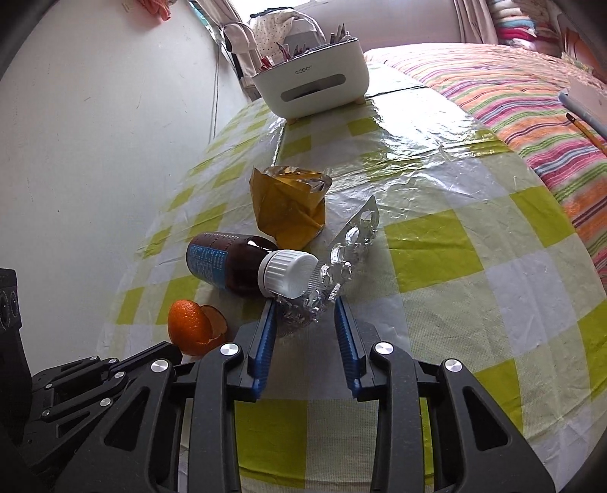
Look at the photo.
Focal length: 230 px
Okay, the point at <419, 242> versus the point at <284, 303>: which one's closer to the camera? the point at <284, 303>
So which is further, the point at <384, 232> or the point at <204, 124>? the point at <204, 124>
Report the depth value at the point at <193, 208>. 32.6 cm
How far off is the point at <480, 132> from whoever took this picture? 18.4 cm
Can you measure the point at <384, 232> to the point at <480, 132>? 18.8 cm
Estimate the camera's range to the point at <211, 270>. 14.8 cm
